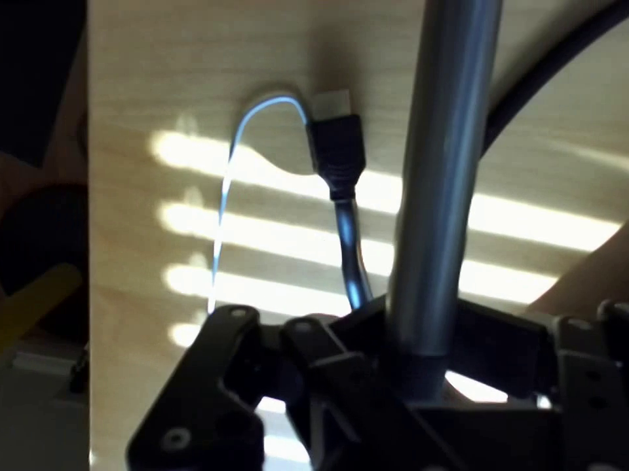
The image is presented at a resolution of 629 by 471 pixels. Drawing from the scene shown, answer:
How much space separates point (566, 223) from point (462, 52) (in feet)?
0.399

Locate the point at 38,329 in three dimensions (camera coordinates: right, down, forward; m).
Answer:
(-0.618, 0.211, 1.087)

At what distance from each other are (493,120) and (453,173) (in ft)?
0.272

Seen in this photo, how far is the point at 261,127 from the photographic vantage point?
7.39 inches

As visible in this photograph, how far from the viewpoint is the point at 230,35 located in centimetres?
17.6

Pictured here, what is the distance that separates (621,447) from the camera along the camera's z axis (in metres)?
0.073

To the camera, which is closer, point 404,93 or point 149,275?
point 404,93

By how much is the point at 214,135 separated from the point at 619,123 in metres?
0.156

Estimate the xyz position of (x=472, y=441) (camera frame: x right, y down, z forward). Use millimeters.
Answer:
(28, 37, 86)

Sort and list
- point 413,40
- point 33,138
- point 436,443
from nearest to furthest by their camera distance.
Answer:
1. point 436,443
2. point 413,40
3. point 33,138

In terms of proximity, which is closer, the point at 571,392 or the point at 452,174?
the point at 571,392

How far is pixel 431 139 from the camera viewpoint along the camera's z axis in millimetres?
111

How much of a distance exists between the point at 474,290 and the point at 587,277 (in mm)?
48

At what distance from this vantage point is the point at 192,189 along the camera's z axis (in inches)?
7.78

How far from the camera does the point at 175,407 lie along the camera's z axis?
0.094 metres

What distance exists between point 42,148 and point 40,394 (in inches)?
19.95

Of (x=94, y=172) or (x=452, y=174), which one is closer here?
(x=452, y=174)

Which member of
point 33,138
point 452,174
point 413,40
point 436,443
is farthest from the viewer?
point 33,138

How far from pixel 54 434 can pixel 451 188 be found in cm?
103.8

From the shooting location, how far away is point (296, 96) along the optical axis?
18.3 centimetres

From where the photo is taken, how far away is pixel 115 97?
186 mm

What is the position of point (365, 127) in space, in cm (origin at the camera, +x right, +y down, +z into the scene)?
(2.0, -4.2, 18.6)

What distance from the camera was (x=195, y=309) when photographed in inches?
8.58
